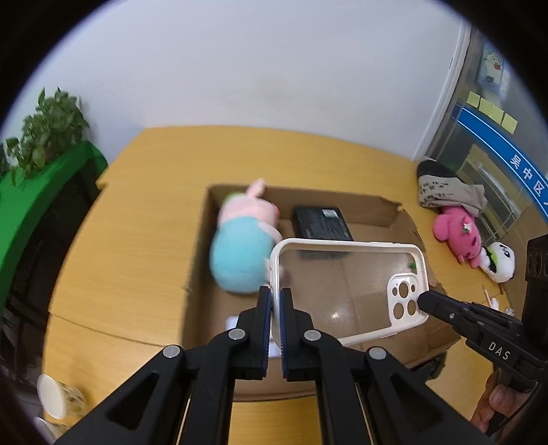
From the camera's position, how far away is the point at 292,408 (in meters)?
0.22

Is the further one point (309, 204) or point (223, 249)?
point (309, 204)

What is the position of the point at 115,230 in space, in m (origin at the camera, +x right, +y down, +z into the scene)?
(-0.337, -0.010, 0.354)

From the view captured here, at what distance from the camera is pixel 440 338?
0.866 ft

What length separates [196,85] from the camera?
0.56 m

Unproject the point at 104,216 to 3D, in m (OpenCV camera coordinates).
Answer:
(-0.398, -0.044, 0.371)

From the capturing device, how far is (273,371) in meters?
0.25

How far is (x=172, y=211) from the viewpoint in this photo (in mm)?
408

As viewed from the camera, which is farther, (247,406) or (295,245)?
(247,406)

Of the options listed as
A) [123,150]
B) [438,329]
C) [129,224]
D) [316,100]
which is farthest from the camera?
[316,100]

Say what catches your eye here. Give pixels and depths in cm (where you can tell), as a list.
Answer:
- pink plush (455, 233): 44.9 cm
- open cardboard box (376, 205): 43.2 cm
- yellow bench (136, 205): 40.6 cm
- plush pig (243, 246): 26.9 cm
- white plush (500, 259)
- black box (322, 223): 38.3 cm

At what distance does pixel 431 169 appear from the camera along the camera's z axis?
26.22 inches

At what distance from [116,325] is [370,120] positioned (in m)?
1.01

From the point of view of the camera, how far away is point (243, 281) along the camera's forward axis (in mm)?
271

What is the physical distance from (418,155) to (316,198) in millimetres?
841

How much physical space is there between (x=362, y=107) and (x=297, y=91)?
26.9 cm

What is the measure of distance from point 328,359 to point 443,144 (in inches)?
46.65

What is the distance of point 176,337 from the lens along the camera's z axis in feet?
0.85
